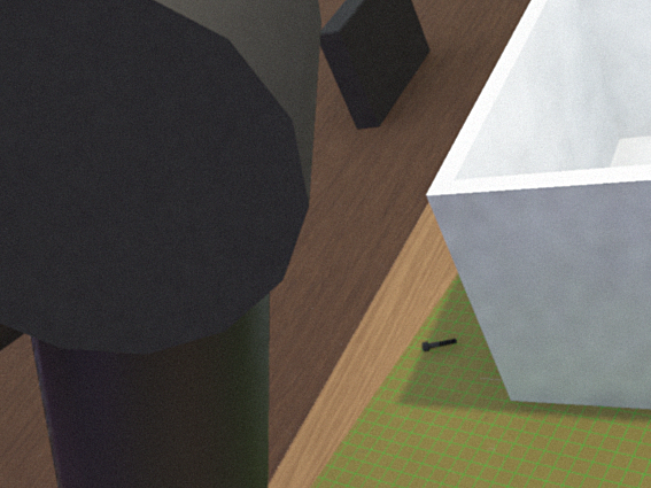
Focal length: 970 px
**distance from camera to the point at (522, 161)?**
631 millimetres

**What's the distance from my viewpoint to the point at (626, 299)?**
533 millimetres

**Kindly provide the distance between the point at (626, 299) and the point at (522, 161).**
134 millimetres

**Out of the point at (214, 342) and the point at (457, 240), which one is the farther away?**
the point at (457, 240)

**The point at (4, 269) or the point at (480, 222): which one is farther away from the camera?**
the point at (480, 222)

**For the log: distance between the point at (620, 55) and the point at (480, 222)?**
296 millimetres

**How far into the scene is the point at (620, 55), counting from the camera?**
760 millimetres

